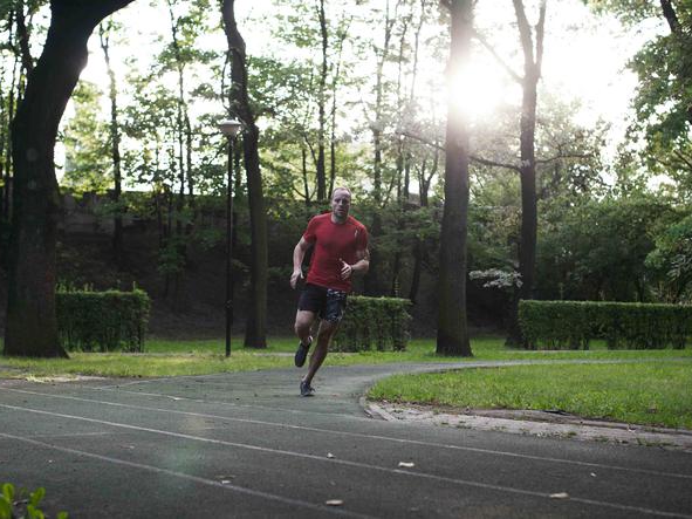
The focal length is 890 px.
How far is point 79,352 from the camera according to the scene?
20894mm

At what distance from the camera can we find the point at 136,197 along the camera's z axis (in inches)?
1516

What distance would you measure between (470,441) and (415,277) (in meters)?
35.7

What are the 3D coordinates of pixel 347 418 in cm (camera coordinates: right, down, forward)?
(1, 142, 791)

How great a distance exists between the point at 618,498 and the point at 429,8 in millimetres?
29848

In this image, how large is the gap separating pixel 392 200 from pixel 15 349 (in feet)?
79.4

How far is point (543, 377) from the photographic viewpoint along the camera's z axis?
13.3 metres

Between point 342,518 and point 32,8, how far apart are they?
19619mm

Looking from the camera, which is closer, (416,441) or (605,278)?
(416,441)

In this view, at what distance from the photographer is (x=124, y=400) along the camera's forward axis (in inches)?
370

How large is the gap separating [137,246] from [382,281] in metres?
12.0

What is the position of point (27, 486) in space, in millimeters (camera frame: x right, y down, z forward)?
(-1714, 1222, 4816)

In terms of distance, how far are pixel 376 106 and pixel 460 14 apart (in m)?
14.5

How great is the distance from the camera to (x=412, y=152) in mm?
30032

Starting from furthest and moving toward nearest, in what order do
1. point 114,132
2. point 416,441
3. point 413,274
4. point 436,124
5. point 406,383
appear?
1. point 413,274
2. point 114,132
3. point 436,124
4. point 406,383
5. point 416,441

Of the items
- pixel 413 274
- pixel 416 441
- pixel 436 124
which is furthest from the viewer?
pixel 413 274

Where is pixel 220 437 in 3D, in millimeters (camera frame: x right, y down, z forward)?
(-926, 1316, 6597)

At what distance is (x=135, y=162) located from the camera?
36478mm

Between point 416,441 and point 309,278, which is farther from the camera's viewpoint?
point 309,278

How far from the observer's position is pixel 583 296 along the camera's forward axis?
148 feet

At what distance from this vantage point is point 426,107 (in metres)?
29.5

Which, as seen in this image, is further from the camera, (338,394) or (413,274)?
(413,274)

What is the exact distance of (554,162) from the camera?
108 feet
